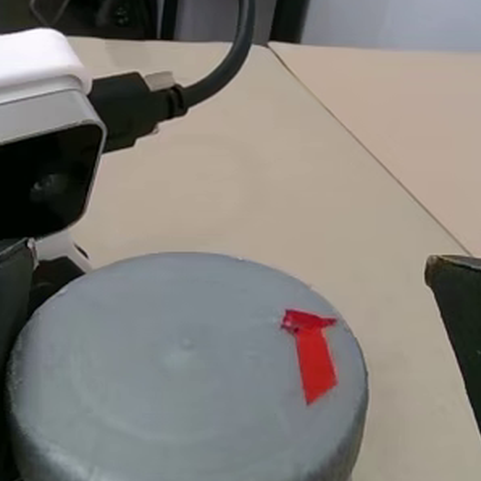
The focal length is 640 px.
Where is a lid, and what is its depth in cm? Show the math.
Position in the image: (179, 380)
Opposite edges: (7, 381), (364, 425)
Size in pixels = √((364 - 7)² + (425 - 381)²) = 360 px
True size ≈ 4.5 cm
Depth = focal length · true size / size in pixels = 640 · 4.5 / 360 = 8.0 cm
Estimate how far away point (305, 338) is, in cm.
8.6
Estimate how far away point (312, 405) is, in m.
0.08
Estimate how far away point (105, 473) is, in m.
0.07
